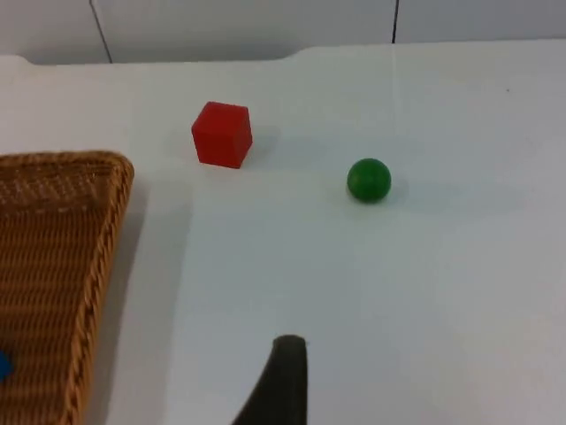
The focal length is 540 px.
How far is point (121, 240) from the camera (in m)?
0.535
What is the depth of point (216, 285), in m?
0.490
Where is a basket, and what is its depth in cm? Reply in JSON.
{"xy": [64, 201], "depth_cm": 54.8}
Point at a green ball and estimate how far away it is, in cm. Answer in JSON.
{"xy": [368, 174], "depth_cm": 51.9}
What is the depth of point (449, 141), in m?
0.593
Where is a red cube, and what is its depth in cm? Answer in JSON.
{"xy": [221, 128], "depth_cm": 56.0}
